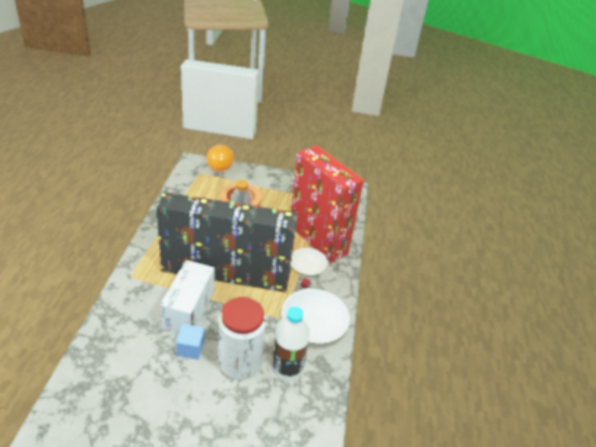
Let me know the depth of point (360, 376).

approximately 1.83 m

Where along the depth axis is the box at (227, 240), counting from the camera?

approximately 1.16 m

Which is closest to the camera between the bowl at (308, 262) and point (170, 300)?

point (170, 300)

